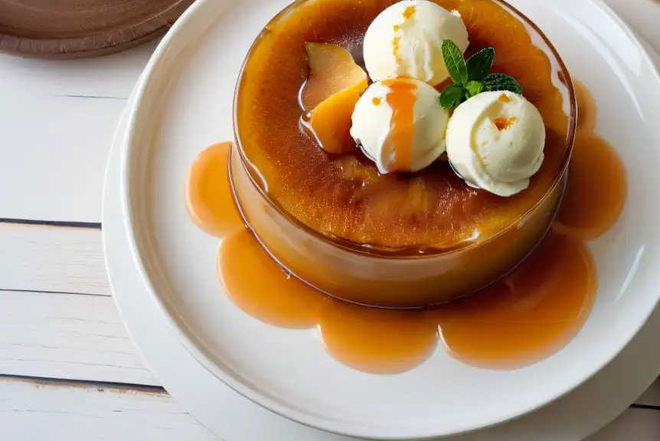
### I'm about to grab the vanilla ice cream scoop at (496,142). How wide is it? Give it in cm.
4.7cm.

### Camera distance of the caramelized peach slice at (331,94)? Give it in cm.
52.1cm.

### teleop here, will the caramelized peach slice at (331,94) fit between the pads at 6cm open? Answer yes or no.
Yes.

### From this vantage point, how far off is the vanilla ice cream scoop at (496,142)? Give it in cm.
47.8cm.

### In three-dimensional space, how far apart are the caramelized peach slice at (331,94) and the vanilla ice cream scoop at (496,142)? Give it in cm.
8.9cm.

